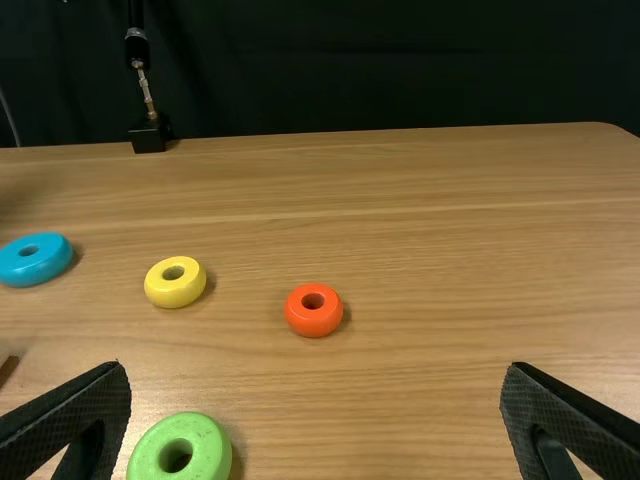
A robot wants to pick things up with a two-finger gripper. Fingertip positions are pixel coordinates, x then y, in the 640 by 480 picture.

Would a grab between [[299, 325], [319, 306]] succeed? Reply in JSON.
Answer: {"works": false, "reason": "too_narrow"}

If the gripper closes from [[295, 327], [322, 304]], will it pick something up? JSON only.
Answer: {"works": false, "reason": "too_narrow"}

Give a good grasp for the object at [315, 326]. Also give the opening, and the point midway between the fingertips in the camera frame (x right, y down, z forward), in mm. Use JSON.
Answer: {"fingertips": [[271, 319], [357, 314]], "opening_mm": 65, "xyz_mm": [1, 57, 294]}

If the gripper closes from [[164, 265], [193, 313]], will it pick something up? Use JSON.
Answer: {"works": true}

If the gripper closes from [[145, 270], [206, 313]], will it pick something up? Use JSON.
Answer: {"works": true}

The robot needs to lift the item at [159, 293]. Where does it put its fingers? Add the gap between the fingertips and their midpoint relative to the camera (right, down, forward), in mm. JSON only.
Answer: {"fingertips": [[135, 302], [218, 274]], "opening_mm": 70, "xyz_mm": [-114, 39, 326]}

